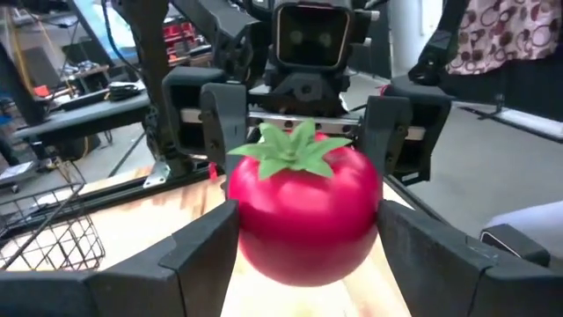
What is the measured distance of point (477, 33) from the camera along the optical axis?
90.82 inches

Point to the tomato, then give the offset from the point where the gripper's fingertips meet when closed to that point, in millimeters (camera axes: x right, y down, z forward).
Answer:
[304,208], offset (-3, -3, -11)

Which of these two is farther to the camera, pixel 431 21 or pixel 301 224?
pixel 431 21

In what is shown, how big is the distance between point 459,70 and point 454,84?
0.193m

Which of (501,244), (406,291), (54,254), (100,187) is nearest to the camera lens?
(406,291)

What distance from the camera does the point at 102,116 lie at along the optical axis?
87.1 cm

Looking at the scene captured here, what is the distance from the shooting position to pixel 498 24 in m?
2.145

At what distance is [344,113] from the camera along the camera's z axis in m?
0.204

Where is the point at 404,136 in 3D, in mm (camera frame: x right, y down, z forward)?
(75, -16, 178)

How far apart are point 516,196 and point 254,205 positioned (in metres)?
1.912

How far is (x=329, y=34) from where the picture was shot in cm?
17.7

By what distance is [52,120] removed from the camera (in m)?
0.898

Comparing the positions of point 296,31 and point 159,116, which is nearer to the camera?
point 296,31

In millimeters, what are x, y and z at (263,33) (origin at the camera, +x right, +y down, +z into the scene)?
(-19, -119, 265)

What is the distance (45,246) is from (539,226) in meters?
0.740

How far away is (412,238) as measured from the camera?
0.081m

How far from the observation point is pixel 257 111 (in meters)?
0.197

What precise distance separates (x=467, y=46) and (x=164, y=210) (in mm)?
2818
